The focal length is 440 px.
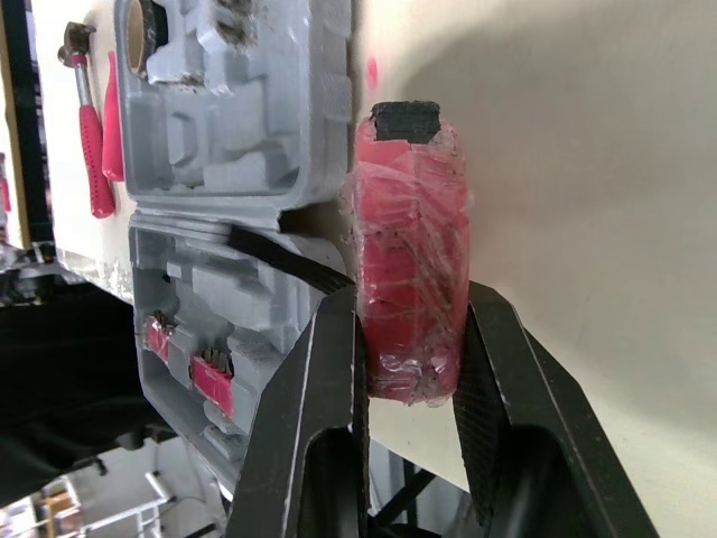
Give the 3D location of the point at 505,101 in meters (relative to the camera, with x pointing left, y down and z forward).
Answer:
(-0.033, -0.038, 0.098)

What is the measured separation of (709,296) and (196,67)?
198 millimetres

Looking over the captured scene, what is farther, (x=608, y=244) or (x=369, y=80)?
(x=369, y=80)

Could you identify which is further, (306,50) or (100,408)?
(100,408)

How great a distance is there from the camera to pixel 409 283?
6.8 cm

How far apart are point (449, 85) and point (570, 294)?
2.29 inches

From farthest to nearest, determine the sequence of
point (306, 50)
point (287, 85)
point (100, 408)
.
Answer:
point (100, 408) → point (287, 85) → point (306, 50)

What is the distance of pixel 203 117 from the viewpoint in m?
0.208

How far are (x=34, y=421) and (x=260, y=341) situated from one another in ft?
2.763

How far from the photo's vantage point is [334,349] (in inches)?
2.61

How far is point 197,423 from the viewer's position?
0.237 meters

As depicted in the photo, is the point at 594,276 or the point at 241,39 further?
the point at 241,39

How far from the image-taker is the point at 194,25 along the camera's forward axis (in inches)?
7.36

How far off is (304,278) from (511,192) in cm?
6.9

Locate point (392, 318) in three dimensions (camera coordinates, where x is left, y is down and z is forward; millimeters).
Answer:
(-5, 7, 68)

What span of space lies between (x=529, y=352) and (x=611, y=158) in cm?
4.4

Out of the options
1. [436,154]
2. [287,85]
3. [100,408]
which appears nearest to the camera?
[436,154]

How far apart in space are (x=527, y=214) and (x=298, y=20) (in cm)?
8.4

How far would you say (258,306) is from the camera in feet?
0.559

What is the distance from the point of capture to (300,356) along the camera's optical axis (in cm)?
6.7

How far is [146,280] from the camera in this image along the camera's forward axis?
280 mm

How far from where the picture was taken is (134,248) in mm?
271

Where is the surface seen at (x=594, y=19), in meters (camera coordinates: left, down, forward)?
(-0.046, -0.049, 0.083)
